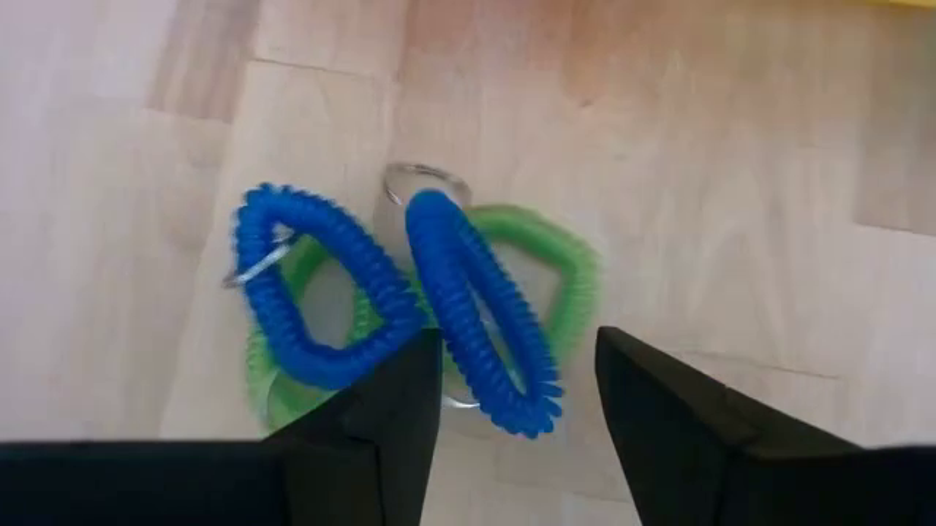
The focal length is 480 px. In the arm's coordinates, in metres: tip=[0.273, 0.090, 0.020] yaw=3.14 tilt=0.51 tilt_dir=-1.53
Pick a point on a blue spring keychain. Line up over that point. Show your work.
Blue spring keychain: at (476, 316)
Going straight down, the gripper lands at: (516, 347)
Offset right in the image ≈ -0.010 m
Offset up in the image ≈ 0.007 m
Image right, in the arm's axes = (cos(yaw), sin(yaw)) = (cos(3.14), sin(3.14)) = (-1.000, 0.002)
Image up, in the arm's axes = (-sin(yaw), cos(yaw)) = (-0.002, -1.000)
Move = offset right × image right + offset up × image up = -0.010 × (-1.000, 0.002) + 0.007 × (-0.002, -1.000) = (0.010, -0.007) m
Goal = tip + move = (0.273, 0.090) + (0.010, -0.007) = (0.283, 0.083) m
Distance to move = √(0.010² + (-0.007)²) = 0.012 m
Lined up to begin with (within 0.02 m)? 0.012 < 0.02, so yes
